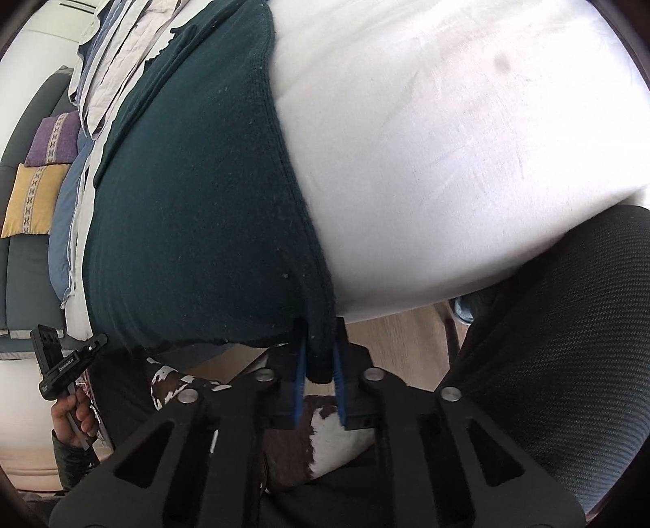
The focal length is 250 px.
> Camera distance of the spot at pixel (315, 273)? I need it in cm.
around 10 cm
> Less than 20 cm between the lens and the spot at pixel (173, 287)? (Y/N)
Y
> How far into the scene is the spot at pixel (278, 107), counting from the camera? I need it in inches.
around 4 in
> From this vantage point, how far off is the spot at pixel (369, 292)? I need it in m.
around 0.11 m
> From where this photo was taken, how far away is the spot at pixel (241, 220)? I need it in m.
around 0.10 m
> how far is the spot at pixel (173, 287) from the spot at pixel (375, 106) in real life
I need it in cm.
around 14 cm
